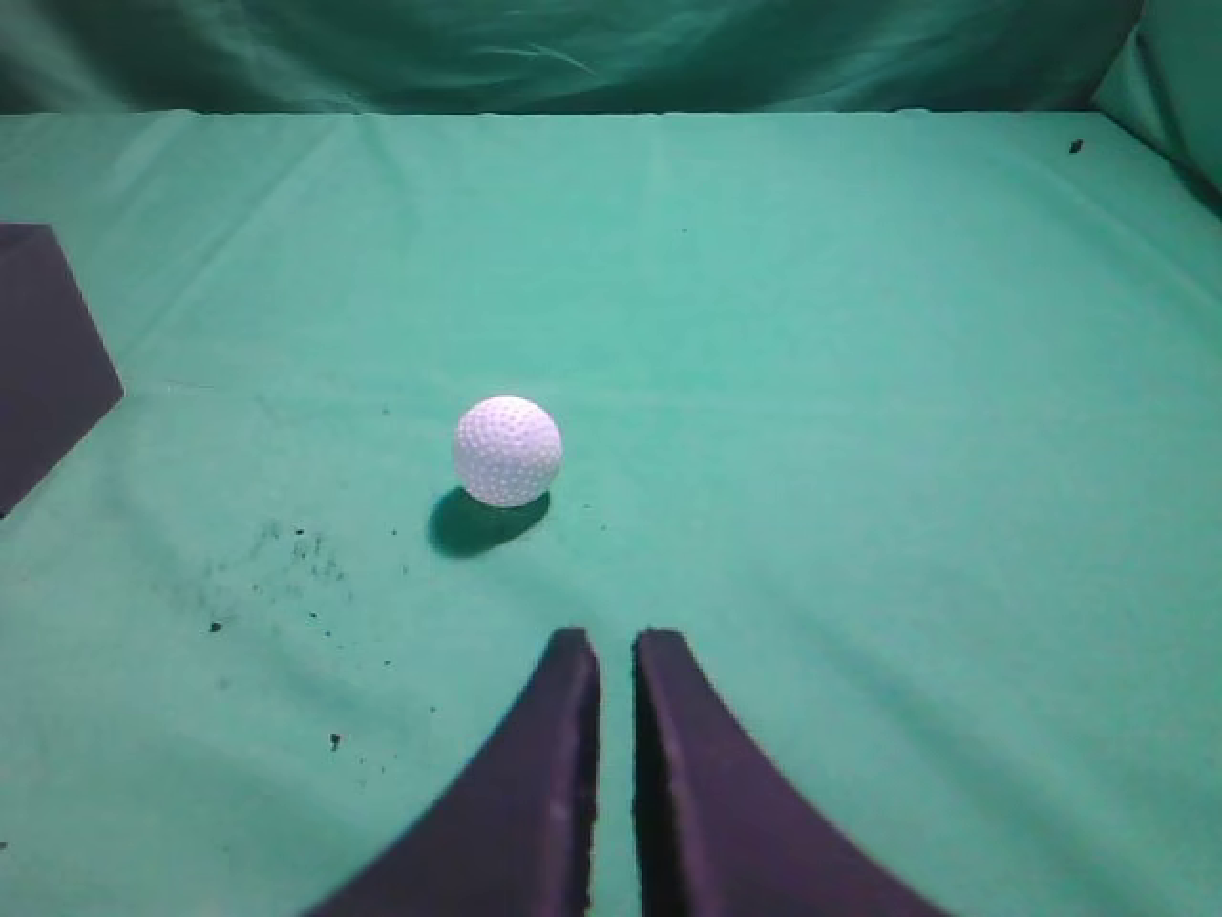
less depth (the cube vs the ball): the ball
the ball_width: 3.8 cm
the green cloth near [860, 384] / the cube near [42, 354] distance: 32.4 cm
